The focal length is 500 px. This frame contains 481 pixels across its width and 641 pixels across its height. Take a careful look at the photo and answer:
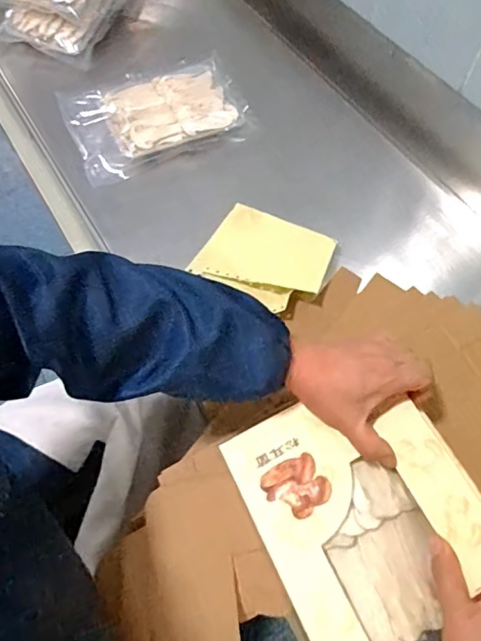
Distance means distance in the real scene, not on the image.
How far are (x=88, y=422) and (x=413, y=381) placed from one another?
1.171ft

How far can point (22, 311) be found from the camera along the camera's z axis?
1.192 feet

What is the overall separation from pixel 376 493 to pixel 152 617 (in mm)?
211

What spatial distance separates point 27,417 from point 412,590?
0.417m

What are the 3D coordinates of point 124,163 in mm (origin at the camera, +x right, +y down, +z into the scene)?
(-153, -211, 646)

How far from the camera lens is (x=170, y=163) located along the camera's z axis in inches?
25.93

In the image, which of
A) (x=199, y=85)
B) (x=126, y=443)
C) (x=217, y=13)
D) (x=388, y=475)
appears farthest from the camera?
(x=217, y=13)

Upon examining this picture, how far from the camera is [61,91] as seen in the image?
2.420 feet

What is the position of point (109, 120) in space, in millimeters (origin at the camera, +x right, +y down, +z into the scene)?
(-178, -276, 663)

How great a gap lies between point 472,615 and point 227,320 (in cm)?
27.0

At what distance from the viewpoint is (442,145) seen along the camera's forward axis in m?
0.833

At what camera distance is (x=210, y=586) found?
0.461 m

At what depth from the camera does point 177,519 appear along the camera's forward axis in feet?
1.568

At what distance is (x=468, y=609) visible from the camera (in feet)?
1.239

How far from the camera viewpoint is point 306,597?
1.356ft

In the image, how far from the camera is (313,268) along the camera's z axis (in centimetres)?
57.4

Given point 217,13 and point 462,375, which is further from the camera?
point 217,13

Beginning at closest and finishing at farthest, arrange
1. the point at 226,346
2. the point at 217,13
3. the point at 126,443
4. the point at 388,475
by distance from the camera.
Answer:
the point at 226,346
the point at 388,475
the point at 126,443
the point at 217,13

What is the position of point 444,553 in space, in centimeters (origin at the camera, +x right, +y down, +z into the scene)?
(15.9, 17.6, 40.7)

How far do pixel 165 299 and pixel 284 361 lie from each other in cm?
11.0

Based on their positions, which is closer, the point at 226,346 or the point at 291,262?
the point at 226,346

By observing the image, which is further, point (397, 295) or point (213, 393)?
point (397, 295)

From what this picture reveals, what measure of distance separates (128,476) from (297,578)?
19.6cm
